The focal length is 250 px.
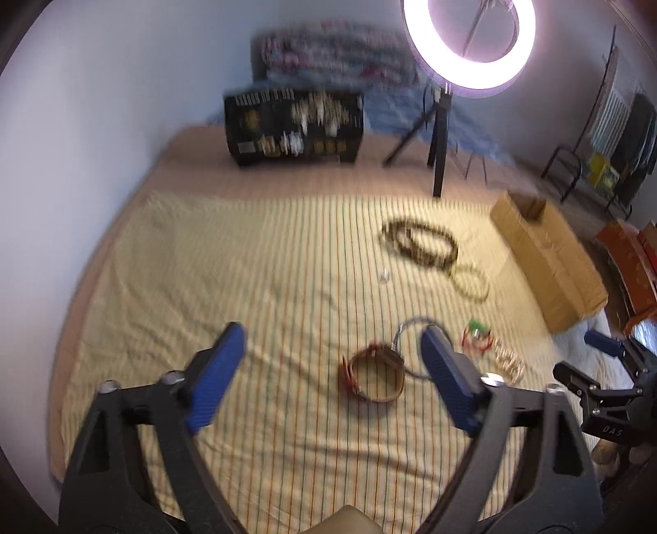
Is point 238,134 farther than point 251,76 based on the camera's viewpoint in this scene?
No

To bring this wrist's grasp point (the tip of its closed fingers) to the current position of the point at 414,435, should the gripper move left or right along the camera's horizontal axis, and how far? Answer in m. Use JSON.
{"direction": "right", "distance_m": 0.082}

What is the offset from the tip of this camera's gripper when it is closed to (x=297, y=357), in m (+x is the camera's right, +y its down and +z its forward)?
(-0.031, 0.061, 0.103)

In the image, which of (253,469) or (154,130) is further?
(154,130)

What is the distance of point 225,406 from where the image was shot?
0.195 meters

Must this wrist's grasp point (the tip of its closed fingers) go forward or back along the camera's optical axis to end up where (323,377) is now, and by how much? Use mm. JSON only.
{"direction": "forward", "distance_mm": 94}

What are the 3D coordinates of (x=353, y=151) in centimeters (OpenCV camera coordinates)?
(4.5, -19.7, 43.4)

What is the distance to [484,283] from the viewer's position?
309 millimetres

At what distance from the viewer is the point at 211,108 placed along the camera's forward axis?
618 mm

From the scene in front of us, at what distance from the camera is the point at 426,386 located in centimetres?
22.2

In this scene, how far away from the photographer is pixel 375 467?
0.172 m

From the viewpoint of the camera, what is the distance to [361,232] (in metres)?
0.345

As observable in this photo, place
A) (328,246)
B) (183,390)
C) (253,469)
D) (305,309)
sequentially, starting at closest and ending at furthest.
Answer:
(183,390) < (253,469) < (305,309) < (328,246)

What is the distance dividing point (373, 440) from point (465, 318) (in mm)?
181

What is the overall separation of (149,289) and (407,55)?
1.209 metres

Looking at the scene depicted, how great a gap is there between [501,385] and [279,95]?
439 millimetres

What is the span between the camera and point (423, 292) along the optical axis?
0.957 ft

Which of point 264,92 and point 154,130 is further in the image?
point 154,130

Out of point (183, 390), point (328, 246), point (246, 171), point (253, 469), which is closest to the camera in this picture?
point (183, 390)

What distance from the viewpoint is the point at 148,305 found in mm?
239

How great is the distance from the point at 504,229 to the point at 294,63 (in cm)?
103.8

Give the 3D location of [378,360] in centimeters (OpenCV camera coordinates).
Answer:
(5.0, 10.2, 23.8)

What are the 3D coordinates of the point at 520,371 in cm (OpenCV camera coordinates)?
(24.4, 14.3, 23.0)

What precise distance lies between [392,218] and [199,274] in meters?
0.275

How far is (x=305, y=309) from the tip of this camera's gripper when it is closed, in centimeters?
13.9

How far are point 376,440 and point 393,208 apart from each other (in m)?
0.318

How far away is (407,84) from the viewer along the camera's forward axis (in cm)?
93.7
